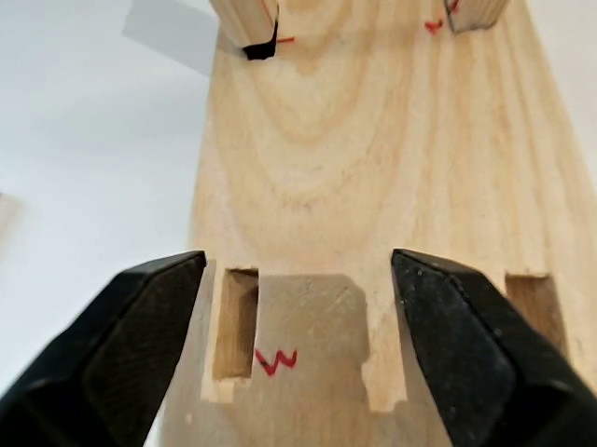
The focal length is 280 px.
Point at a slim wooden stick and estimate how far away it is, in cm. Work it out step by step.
Pixel: (247, 20)
Endpoints: (221, 23), (274, 23)
Size in pixels = 274 - 221 = 53 px
True size ~ 2.4 cm
Depth = focal length * true size / size in pixels = 280 * 2.4 / 53 = 12.7 cm
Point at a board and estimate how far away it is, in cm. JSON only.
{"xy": [384, 134], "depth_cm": 11.5}
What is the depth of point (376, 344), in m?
0.093
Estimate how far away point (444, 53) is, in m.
0.123
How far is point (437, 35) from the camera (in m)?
0.126
